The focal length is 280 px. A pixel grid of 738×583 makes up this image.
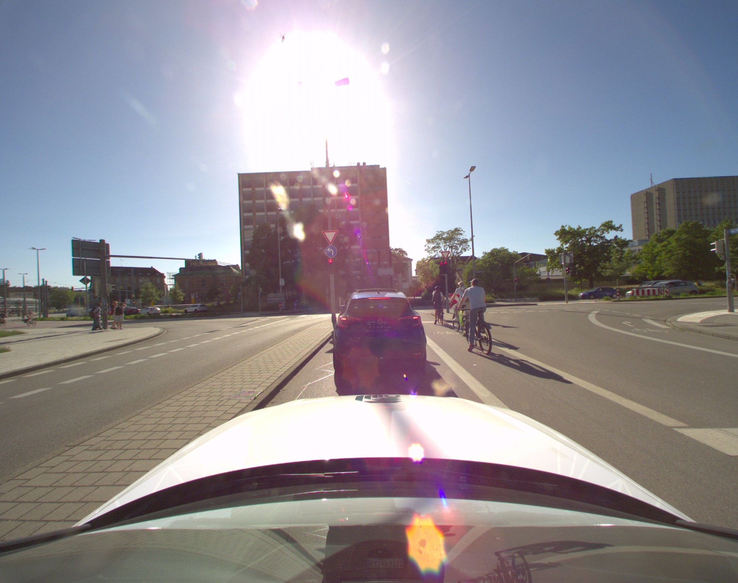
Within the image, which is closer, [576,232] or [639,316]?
[639,316]

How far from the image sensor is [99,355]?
28.1ft

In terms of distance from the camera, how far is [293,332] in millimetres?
10930

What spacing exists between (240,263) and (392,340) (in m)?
83.9

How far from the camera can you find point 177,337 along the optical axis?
1247 cm

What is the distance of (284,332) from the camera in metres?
11.5

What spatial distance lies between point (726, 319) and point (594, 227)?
149 feet

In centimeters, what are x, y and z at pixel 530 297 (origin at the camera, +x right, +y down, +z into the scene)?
(2333, 119, 4135)

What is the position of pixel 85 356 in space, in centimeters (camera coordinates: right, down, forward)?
(-881, 200, 844)

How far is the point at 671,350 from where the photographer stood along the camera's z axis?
21.3 ft

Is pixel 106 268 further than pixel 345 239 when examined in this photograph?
No

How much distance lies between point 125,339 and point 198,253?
57.0ft

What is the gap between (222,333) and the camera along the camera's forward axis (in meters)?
12.3

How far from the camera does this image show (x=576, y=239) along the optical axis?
153 feet

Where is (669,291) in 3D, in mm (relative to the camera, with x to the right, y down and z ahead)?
(24662, 177, 23049)

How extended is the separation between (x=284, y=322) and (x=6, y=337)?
16.2 meters

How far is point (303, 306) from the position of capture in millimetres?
52005

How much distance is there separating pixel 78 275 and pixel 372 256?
213 ft

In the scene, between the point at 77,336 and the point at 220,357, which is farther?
the point at 77,336

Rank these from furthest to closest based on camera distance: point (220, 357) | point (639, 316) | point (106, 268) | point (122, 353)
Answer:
point (106, 268) → point (639, 316) → point (122, 353) → point (220, 357)

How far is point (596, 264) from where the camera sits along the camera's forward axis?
41680 mm

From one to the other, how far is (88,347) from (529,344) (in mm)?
14764

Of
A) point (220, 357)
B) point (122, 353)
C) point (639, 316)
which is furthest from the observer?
point (639, 316)
